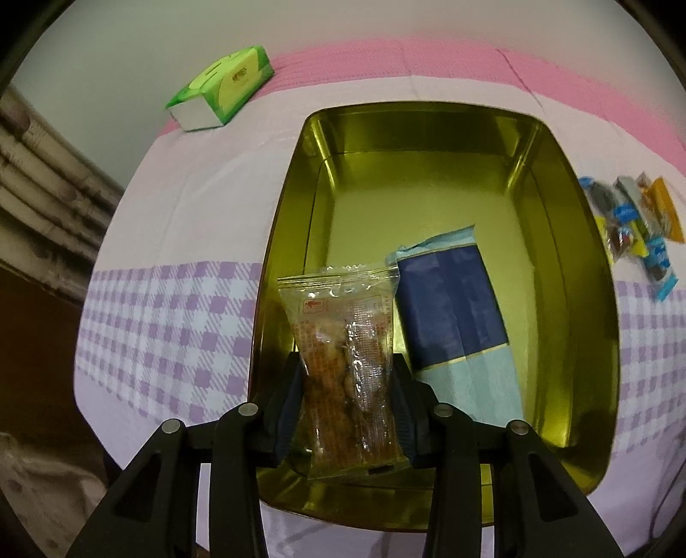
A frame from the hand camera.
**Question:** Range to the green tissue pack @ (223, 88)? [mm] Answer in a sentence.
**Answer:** The photo places the green tissue pack @ (223, 88) at a depth of 226 mm.

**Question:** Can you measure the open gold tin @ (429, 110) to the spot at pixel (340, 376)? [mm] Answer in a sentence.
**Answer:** Going straight from the open gold tin @ (429, 110) to the spot at pixel (340, 376) covers 172 mm.

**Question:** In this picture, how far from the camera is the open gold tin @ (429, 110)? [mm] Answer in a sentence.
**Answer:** The open gold tin @ (429, 110) is at a depth of 141 mm.

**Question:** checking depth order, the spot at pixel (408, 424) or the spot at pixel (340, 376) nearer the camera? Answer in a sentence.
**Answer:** Of the spot at pixel (408, 424) and the spot at pixel (340, 376), the one in front from the camera's view is the spot at pixel (408, 424).

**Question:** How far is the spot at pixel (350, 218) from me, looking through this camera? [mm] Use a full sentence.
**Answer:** The distance between the camera and the spot at pixel (350, 218) comes out to 173 mm.

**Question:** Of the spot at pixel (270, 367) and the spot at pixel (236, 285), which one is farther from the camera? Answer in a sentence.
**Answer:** Measured from the camera, the farther of the spot at pixel (236, 285) and the spot at pixel (270, 367) is the spot at pixel (236, 285).

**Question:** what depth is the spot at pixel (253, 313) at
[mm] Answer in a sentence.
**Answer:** The spot at pixel (253, 313) has a depth from the camera of 165 mm.

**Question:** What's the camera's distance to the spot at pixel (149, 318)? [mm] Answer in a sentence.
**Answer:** The camera sees the spot at pixel (149, 318) at a depth of 186 mm.

